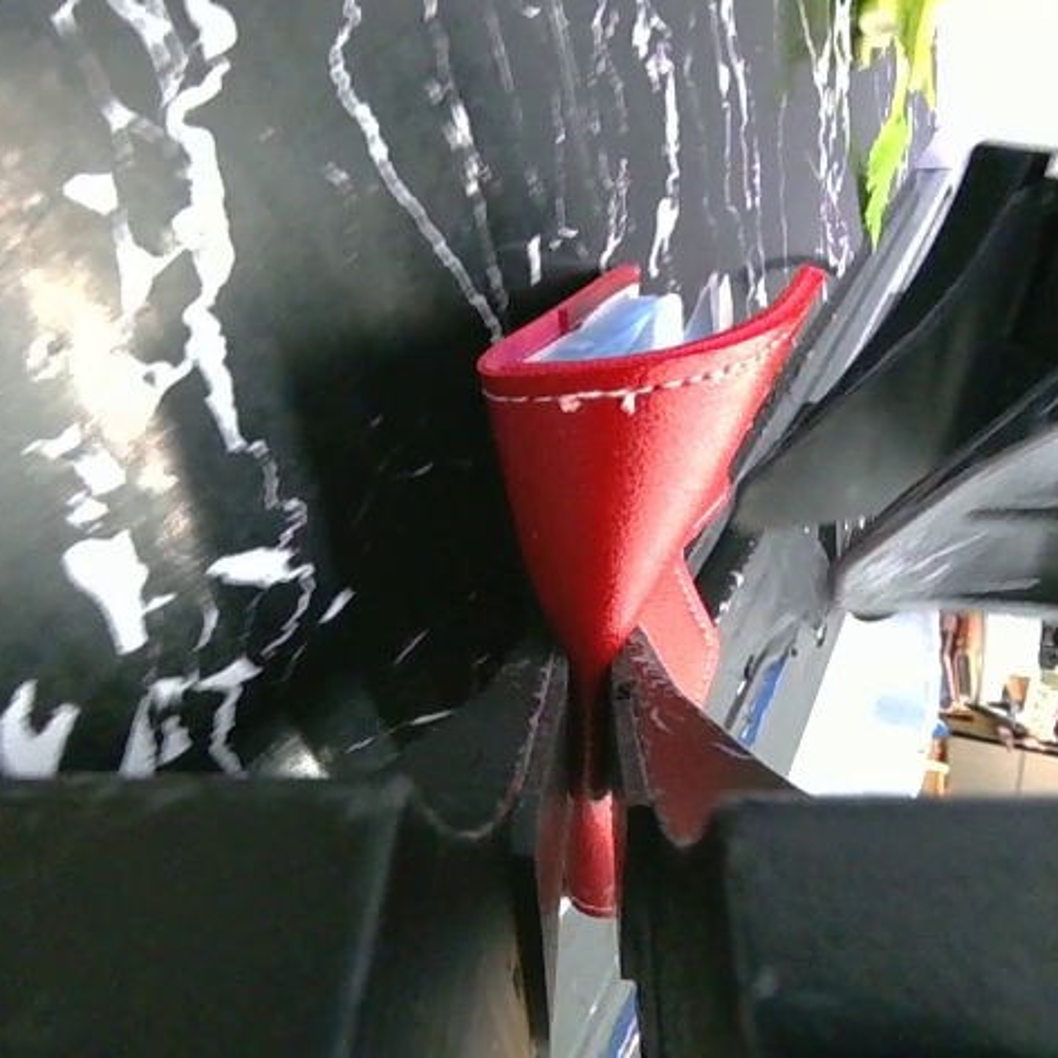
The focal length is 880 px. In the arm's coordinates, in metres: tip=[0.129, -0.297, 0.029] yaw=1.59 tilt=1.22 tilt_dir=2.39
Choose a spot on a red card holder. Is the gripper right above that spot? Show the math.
Red card holder: pixel (617, 447)
Where the gripper would land: (472, 624)
Gap right in the picture: about -0.030 m, after correcting for the viewing angle (in raw pixels, the point is right of the landing spot)
Gap up in the picture: about 0.035 m
Picture right, in the arm's axes = (cos(yaw), sin(yaw)) = (cos(1.59), sin(1.59)) = (-0.019, 1.000)
Picture up, in the arm's axes = (-sin(yaw), cos(yaw)) = (-1.000, -0.019)
Move = gap right * picture right + gap up * picture up = -0.030 * (-0.019, 1.000) + 0.035 * (-1.000, -0.019) = (-0.034, -0.031) m
Goal = tip + move = (0.129, -0.297) + (-0.034, -0.031) = (0.095, -0.328) m
Length of the move = sqrt((-0.034)^2 + (-0.031)^2) = 0.046 m
Lined up (within 0.02 m)? 0.046 >= 0.02, so no
